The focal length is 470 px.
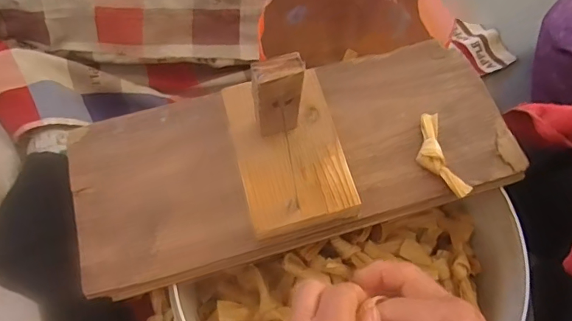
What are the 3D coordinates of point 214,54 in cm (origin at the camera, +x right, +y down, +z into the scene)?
(-11.6, -17.3, 76.2)

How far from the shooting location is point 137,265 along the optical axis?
1.244 feet

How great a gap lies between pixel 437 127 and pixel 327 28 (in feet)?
1.05

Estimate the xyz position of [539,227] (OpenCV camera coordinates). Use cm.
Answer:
(25.1, 6.6, 46.3)

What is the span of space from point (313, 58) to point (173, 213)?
0.40 meters

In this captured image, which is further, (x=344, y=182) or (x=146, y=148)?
(x=146, y=148)

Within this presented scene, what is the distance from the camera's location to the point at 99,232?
390 millimetres

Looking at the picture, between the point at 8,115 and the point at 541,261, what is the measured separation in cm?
69.4

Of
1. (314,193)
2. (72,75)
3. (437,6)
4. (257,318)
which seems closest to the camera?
(314,193)

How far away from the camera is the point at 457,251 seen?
0.44 meters

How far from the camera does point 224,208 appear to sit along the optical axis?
1.329 ft

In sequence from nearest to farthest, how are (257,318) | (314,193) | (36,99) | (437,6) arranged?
(314,193) → (257,318) → (437,6) → (36,99)

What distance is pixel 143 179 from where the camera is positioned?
0.41 m

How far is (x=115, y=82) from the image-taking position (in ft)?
2.42

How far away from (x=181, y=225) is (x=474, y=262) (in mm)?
295

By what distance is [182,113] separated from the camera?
1.427 feet

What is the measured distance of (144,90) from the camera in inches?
29.32

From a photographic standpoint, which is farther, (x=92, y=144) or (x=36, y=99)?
(x=36, y=99)

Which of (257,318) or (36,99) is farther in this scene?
(36,99)

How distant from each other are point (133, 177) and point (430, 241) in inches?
11.63

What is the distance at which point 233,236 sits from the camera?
0.40 m

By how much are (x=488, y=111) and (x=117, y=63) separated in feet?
1.93

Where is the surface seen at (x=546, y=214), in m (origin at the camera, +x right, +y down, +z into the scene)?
(0.253, 0.053, 0.454)
